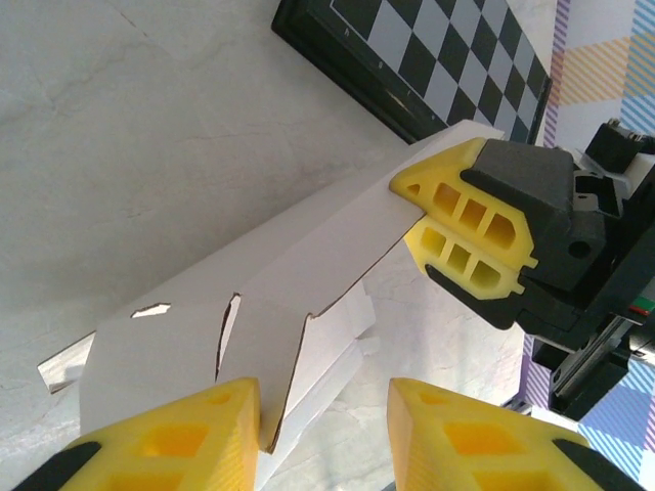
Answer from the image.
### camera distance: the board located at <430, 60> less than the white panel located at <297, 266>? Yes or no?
No.

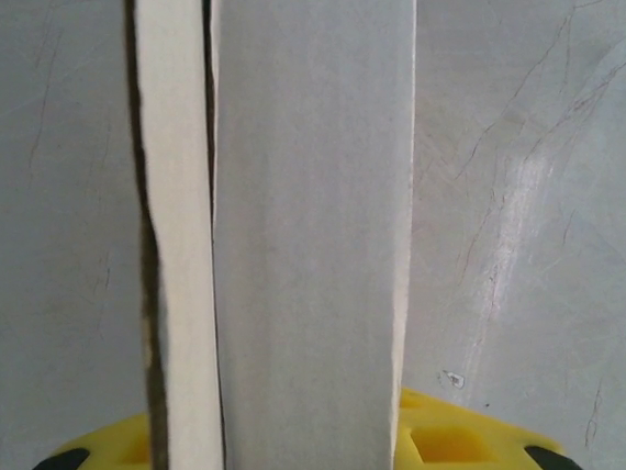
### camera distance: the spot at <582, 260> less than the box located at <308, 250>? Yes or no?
No.

